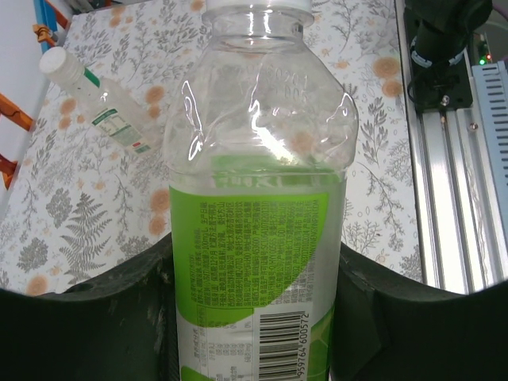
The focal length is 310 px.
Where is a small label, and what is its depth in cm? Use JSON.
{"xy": [108, 121], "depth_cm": 44.4}
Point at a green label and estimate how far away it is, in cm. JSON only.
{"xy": [242, 248], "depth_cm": 8.0}
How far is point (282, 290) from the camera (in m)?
0.083
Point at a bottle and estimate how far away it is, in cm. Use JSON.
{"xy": [259, 138], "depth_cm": 7.8}
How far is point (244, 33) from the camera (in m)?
0.086
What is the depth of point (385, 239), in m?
0.395
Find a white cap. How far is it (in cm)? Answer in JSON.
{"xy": [60, 67], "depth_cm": 35.9}
